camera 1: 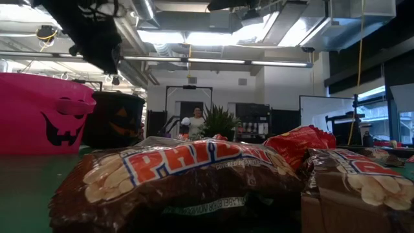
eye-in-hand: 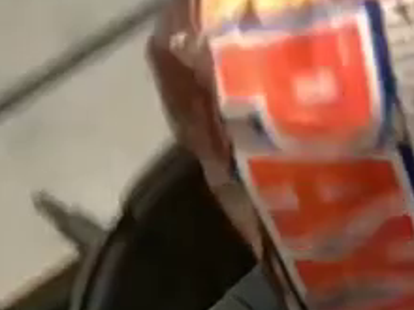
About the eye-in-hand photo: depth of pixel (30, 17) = 80.0 in.
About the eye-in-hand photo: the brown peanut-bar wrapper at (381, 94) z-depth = 2.0 in.
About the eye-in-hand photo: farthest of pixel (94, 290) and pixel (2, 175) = Pixel (2, 175).
